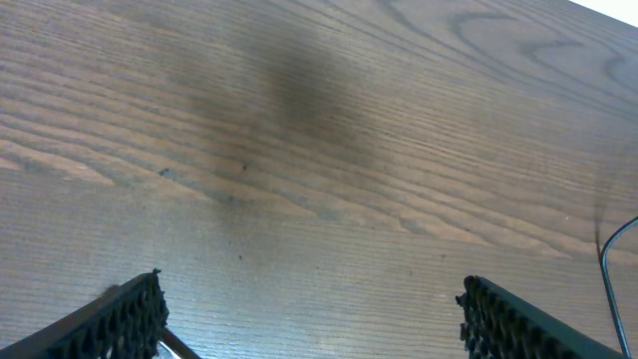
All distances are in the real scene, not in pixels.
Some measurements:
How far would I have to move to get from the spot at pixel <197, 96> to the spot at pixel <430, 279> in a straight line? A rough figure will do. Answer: The estimated distance from the spot at pixel <430, 279> to the spot at pixel <197, 96> is 0.27m.
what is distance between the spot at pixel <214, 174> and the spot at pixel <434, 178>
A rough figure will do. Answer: The estimated distance from the spot at pixel <434, 178> to the spot at pixel <214, 174> is 0.21m.
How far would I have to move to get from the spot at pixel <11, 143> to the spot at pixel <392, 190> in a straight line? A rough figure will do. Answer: Taking depth into account, the spot at pixel <11, 143> and the spot at pixel <392, 190> are 0.30m apart.
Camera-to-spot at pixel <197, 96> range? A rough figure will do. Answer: The spot at pixel <197, 96> sits 0.28m from the camera.
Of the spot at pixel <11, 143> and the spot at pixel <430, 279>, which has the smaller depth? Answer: The nearer to the camera, of the spot at pixel <11, 143> and the spot at pixel <430, 279>, is the spot at pixel <11, 143>.
